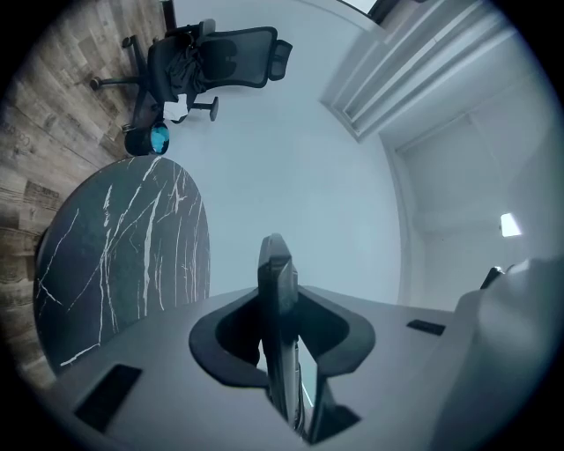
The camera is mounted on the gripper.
Can you estimate how far pixel (221, 157) is from pixel (257, 107), in m? Just the number.
0.650
Please tell me the depth of pixel (354, 150) as seen from the camera. Use m. Just the number.
1.205
please estimate depth for pixel (189, 180)
Use m. Just the number.
0.411
